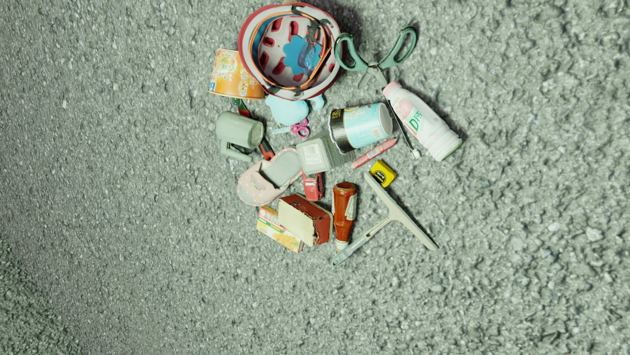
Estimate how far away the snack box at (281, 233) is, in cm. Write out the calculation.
Edge pixels: (257, 216), (303, 243)
Physical size parallel to the image plane ≈ 15.4 cm
Size in pixels = √((303 − 257)² + (243 − 216)²) = 53 px
Focal length ≈ 450 px
Depth = focal length × physical size ÷ size in pixels = 450 × 15.4 ÷ 53 = 130.8 cm
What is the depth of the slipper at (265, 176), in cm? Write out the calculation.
Edge pixels: (239, 198), (298, 154)
Physical size parallel to the image plane ≈ 20.3 cm
Size in pixels = √((298 − 239)² + (198 − 154)²) = 74 px
Depth = focal length × physical size ÷ size in pixels = 450 × 20.3 ÷ 74 = 123.4 cm
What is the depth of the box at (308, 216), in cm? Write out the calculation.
Edge pixels: (278, 204), (331, 236)
Physical size parallel to the image plane ≈ 16.3 cm
Size in pixels = √((331 − 278)² + (236 − 204)²) = 62 px
Depth = focal length × physical size ÷ size in pixels = 450 × 16.3 ÷ 62 = 118.3 cm
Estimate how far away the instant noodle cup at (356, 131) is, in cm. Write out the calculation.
Edge pixels: (329, 133), (392, 122)
Physical size parallel to the image plane ≈ 14.5 cm
Size in pixels = √((392 − 329)² + (133 − 122)²) = 64 px
Depth = focal length × physical size ÷ size in pixels = 450 × 14.5 ÷ 64 = 102.0 cm
